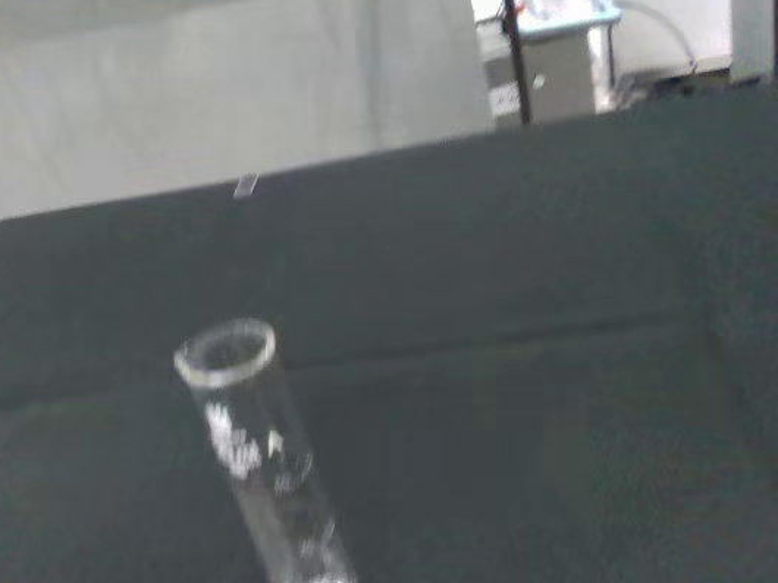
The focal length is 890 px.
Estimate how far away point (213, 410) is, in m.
0.25
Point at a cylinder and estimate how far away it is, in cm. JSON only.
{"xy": [264, 467], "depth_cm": 25.7}
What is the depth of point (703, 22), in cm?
234.7
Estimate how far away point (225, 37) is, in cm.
182.7
